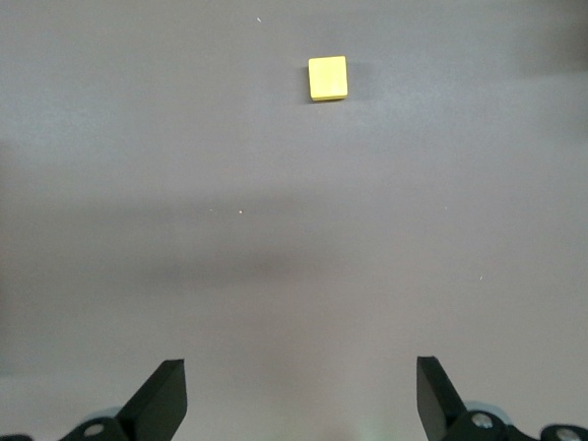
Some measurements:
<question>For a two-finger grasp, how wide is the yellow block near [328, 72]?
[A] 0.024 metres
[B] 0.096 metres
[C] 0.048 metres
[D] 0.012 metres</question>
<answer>[C] 0.048 metres</answer>
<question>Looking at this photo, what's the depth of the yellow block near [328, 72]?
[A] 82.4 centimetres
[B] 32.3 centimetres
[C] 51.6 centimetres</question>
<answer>[C] 51.6 centimetres</answer>
